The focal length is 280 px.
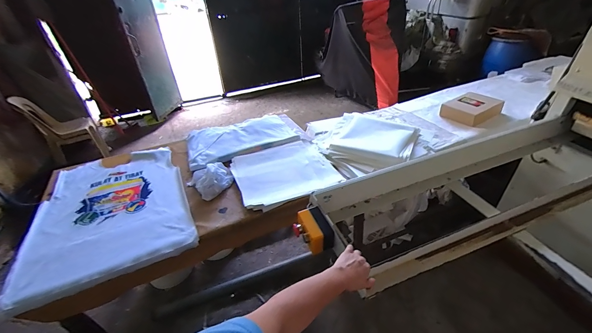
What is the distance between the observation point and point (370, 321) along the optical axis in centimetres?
134.9

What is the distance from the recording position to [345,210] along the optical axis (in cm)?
92.8

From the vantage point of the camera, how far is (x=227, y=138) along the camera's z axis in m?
1.442

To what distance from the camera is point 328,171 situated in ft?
3.860

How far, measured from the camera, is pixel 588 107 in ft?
3.433

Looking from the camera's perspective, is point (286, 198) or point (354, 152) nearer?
point (286, 198)

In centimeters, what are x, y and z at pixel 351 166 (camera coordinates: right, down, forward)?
(24.1, -0.1, 119.2)

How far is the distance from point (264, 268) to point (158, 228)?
815 mm

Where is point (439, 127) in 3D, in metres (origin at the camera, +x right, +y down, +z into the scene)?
(0.778, -0.212, 1.501)

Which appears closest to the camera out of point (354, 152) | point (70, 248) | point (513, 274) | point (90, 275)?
point (90, 275)

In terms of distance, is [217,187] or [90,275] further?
[217,187]

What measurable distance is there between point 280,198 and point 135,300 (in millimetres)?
1238

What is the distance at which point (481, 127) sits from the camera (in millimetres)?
1477

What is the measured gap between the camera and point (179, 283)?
65.97 inches

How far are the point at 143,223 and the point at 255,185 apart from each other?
0.434 metres

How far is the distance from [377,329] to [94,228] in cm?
128.8

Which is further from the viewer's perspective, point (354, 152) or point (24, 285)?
point (354, 152)

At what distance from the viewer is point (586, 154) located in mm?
1090

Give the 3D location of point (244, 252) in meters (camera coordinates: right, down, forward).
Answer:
(-0.338, 0.564, 1.807)

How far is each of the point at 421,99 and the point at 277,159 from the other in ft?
3.995

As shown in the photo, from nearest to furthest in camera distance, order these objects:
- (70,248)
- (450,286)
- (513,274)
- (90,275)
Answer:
1. (90,275)
2. (70,248)
3. (513,274)
4. (450,286)

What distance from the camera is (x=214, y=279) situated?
164.8 cm

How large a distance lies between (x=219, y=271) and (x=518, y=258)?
5.567ft
